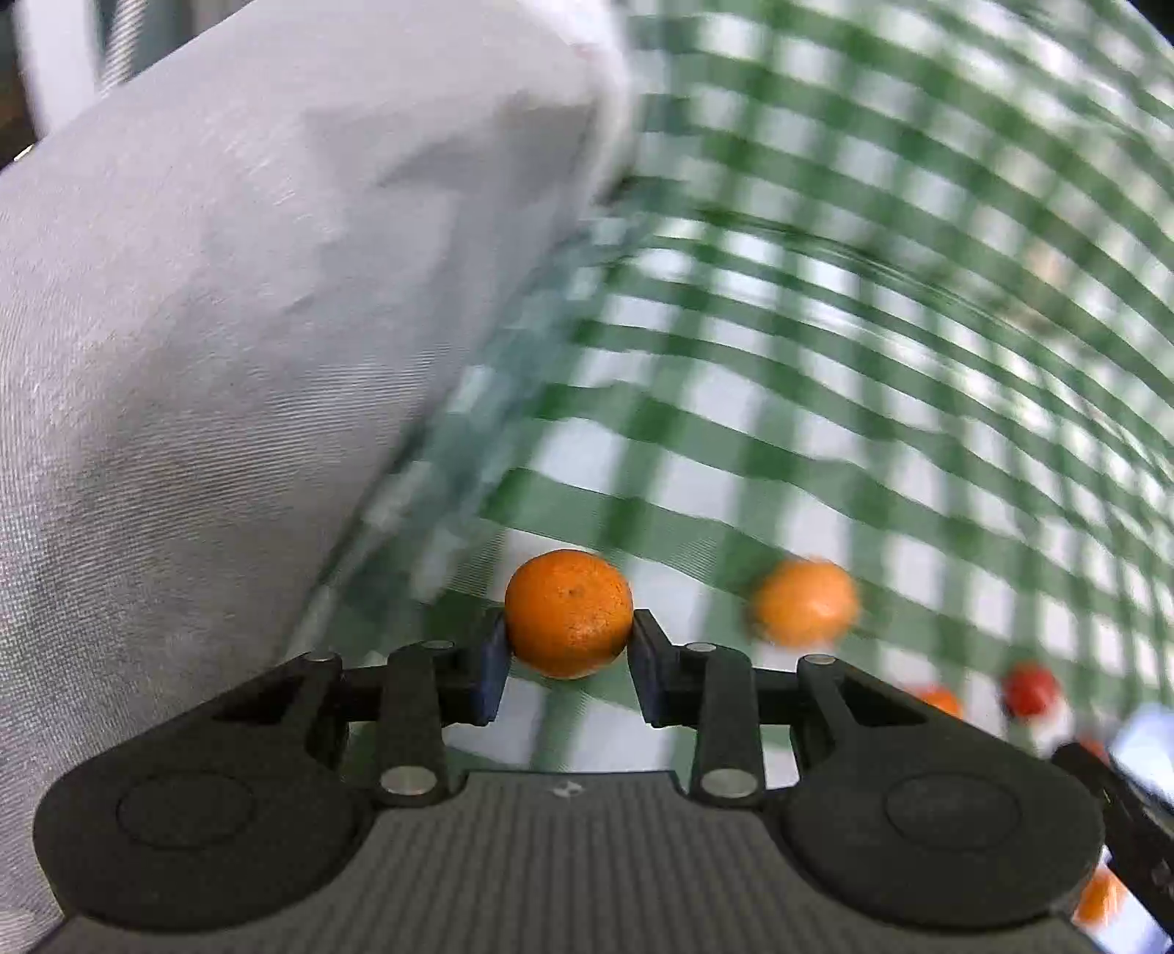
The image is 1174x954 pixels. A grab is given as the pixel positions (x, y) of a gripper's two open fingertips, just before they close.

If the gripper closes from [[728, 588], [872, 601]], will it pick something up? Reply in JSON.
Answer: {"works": true}

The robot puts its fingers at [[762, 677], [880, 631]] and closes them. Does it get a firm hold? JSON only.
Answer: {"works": false, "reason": "slips"}

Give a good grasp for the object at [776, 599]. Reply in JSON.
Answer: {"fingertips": [[795, 552], [812, 665]]}

